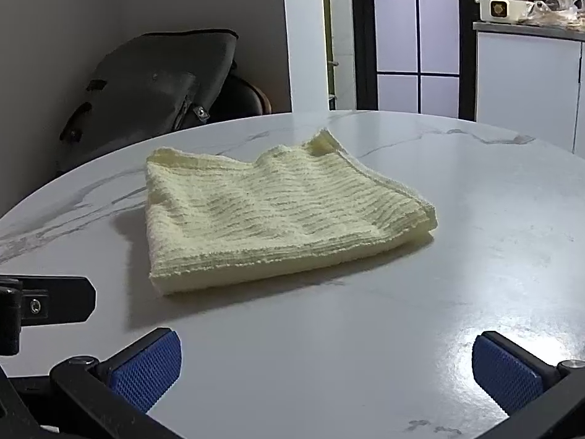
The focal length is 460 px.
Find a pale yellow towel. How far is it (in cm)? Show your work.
Pixel: (223, 221)
Opposite edges: (147, 224), (400, 184)
Span in the image = sqrt((400 - 147)^2 + (224 - 184)^2) = 256 px
Physical span ≈ 17.0 cm
Depth = focal length * physical span / span in the image = 460 * 17.0 / 256 = 30.5 cm
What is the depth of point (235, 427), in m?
0.161
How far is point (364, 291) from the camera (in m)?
0.240
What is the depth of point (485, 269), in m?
0.252
